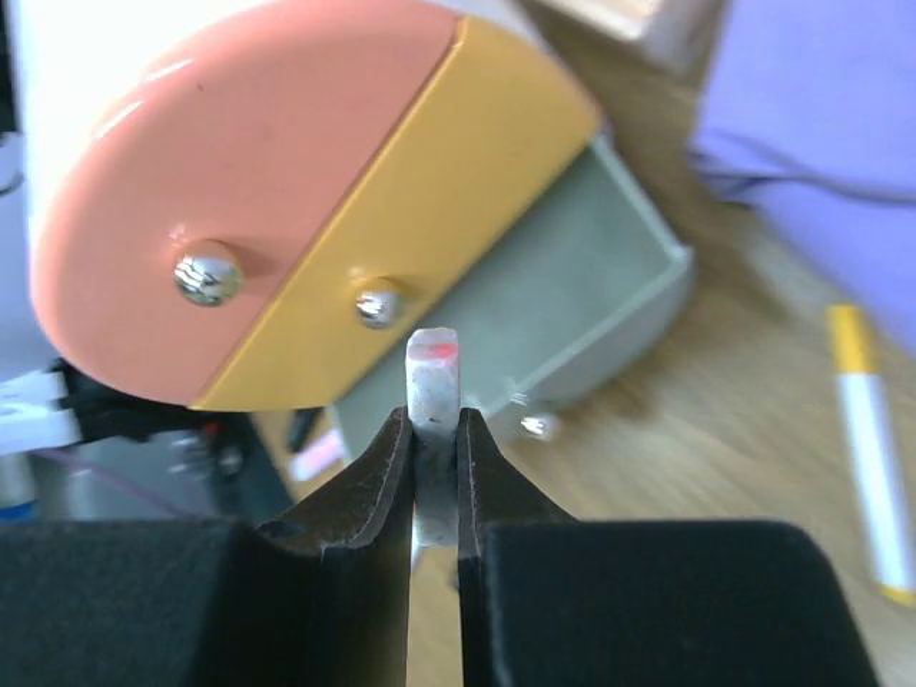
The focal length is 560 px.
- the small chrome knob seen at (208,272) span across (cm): 2.1
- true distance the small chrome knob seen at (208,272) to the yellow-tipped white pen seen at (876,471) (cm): 27.2
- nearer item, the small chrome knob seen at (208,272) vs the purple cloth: small chrome knob
